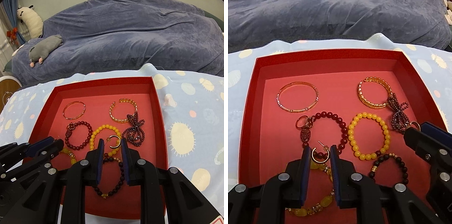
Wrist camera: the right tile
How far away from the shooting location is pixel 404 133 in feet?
0.419

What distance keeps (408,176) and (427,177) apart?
3.8 cm

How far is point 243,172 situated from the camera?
103 mm

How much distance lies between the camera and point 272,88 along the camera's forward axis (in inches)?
8.09

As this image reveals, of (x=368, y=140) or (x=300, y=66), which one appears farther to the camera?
(x=300, y=66)

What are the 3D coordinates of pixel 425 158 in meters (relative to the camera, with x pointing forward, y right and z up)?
(0.094, 0.068, -0.035)

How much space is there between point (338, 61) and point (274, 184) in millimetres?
200

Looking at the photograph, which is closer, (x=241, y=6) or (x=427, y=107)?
(x=427, y=107)

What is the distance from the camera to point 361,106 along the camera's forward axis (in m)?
0.211

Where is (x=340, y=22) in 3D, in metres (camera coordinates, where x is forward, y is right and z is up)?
(0.629, 0.014, 0.451)

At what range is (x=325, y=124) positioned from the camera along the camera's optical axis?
188 millimetres

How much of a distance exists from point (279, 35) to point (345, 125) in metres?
0.647

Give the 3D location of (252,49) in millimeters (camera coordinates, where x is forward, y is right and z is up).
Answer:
(257, -191, 143)

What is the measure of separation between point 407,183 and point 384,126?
3.34 inches

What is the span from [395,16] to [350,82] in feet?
2.393

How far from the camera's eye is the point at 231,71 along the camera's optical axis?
8.57 inches

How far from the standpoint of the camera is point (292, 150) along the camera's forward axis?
0.537 ft

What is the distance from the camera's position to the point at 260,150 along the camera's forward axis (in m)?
0.156

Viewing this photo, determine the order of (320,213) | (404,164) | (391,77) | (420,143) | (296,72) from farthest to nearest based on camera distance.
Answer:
(391,77)
(296,72)
(404,164)
(320,213)
(420,143)

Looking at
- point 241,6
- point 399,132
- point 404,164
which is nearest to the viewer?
point 404,164

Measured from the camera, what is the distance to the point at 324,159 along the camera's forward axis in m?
0.162

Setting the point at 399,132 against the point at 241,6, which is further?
the point at 241,6

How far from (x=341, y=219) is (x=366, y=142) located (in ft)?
0.330
